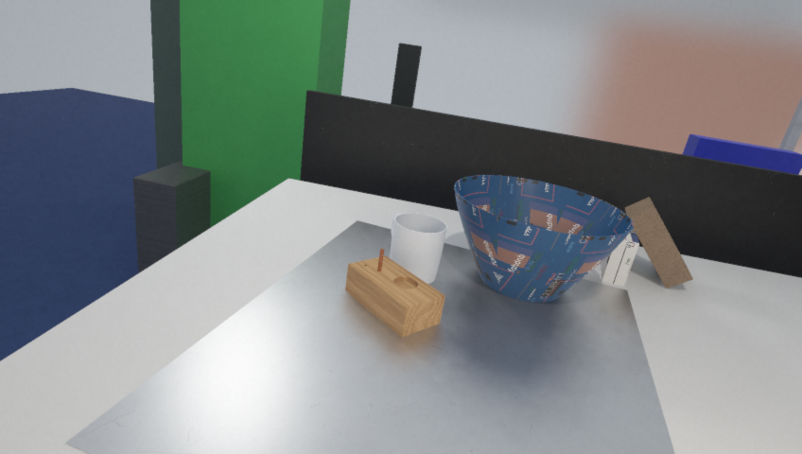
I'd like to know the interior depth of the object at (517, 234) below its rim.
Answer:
About 4 inches
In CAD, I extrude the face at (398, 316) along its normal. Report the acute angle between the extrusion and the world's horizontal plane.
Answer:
About 0°
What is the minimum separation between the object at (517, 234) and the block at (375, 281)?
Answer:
About 4 inches
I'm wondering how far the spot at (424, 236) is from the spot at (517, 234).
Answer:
About 5 inches
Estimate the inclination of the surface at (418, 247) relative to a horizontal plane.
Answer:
About 89°
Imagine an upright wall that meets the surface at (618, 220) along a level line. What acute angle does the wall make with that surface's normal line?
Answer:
About 71°
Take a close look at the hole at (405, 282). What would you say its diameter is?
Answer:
About 1 inch
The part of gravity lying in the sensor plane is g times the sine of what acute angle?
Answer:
About 69°
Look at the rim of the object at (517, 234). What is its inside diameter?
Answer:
About 9 inches
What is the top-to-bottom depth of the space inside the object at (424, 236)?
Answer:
About 3 inches
